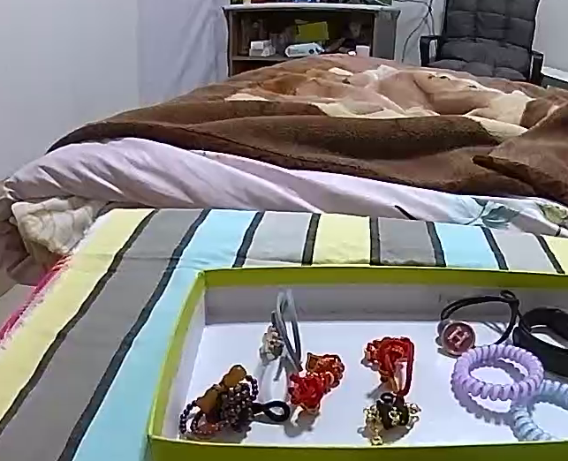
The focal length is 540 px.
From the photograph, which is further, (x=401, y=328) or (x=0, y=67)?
(x=0, y=67)

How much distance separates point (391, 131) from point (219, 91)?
379 millimetres

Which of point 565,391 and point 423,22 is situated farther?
point 423,22

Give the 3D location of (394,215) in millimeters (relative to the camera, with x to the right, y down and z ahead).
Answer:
(126, -19, 623)

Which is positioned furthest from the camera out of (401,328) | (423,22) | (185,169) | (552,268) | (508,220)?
(423,22)

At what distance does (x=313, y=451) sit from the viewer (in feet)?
0.675

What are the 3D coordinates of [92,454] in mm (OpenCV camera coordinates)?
(-99, 105, 244)

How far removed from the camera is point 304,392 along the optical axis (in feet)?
0.849

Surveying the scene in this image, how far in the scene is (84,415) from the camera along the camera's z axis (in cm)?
26.9

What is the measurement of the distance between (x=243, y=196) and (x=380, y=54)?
206.9 cm

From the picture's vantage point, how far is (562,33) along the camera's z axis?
231.0 cm

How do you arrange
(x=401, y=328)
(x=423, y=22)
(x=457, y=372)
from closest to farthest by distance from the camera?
1. (x=457, y=372)
2. (x=401, y=328)
3. (x=423, y=22)

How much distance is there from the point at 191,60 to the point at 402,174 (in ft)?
5.664

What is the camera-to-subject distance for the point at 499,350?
0.294 meters

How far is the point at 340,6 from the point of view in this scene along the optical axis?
2.341m

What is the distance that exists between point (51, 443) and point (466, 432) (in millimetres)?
216

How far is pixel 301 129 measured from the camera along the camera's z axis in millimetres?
818

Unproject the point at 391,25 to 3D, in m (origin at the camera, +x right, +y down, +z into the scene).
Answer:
(0.480, -1.026, 2.495)

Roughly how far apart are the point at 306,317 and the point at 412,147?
0.549 m

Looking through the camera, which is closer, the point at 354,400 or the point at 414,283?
the point at 354,400

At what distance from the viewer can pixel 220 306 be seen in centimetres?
34.7

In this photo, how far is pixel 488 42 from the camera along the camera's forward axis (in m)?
2.356

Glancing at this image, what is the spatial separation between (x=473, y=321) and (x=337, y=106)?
0.673 metres
